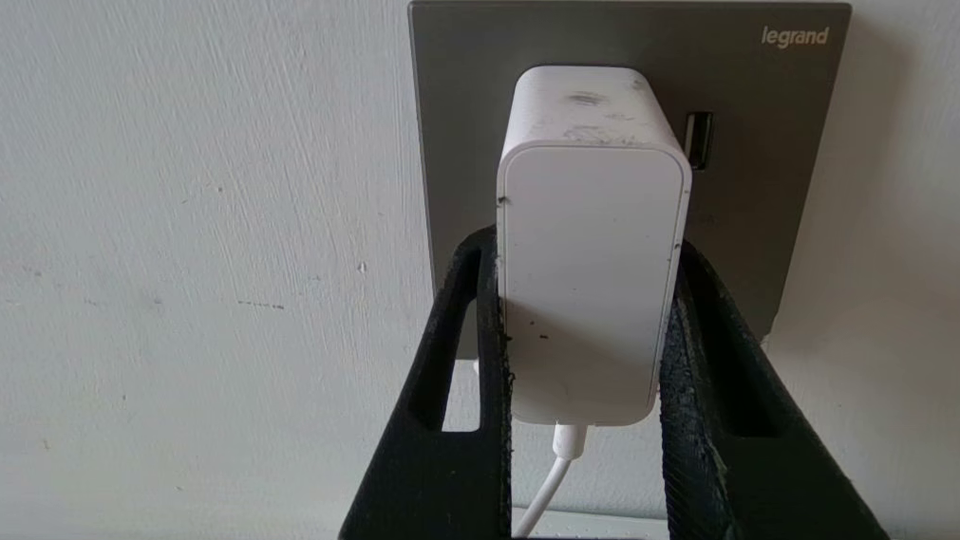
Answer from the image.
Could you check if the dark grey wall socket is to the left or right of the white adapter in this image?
right
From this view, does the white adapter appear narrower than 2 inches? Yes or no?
yes
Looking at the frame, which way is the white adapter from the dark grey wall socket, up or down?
down
